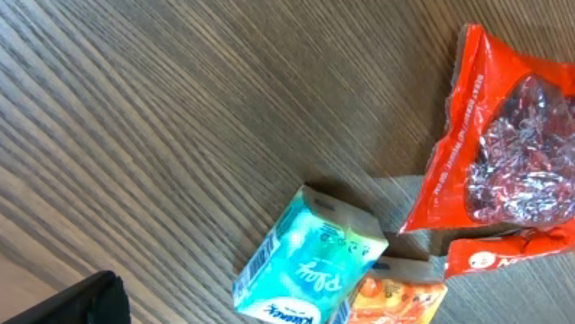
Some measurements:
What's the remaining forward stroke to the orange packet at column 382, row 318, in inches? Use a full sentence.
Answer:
In the pointing direction, the distance still to close between the jaws and the orange packet at column 382, row 318 is 4.8in.
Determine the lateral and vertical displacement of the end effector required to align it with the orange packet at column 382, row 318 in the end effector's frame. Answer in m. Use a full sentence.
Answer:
The sideways and vertical offset from the gripper's axis to the orange packet at column 382, row 318 is 0.013m right and 0.144m down.
